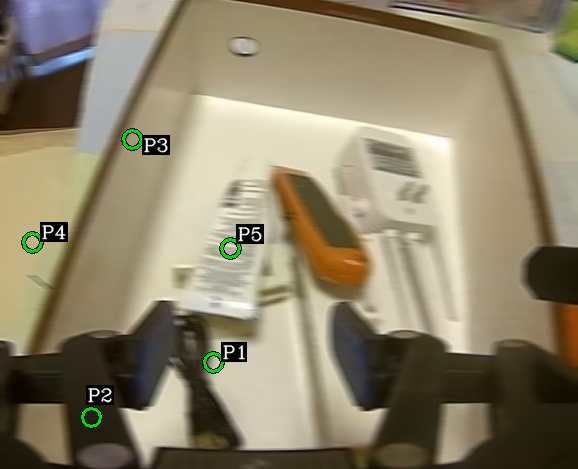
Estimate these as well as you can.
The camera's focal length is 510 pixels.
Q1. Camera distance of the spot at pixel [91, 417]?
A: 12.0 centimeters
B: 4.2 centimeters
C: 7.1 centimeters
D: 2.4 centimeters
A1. C

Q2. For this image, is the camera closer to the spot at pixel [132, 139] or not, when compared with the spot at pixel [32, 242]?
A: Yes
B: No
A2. A

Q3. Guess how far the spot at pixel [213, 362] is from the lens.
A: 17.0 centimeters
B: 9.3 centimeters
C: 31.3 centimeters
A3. C

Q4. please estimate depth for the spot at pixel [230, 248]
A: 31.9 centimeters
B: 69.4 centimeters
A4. A

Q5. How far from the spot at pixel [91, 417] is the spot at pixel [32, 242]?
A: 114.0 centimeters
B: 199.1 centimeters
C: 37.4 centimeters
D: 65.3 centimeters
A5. D

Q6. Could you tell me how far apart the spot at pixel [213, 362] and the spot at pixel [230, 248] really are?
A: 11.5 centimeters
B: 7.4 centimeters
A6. B

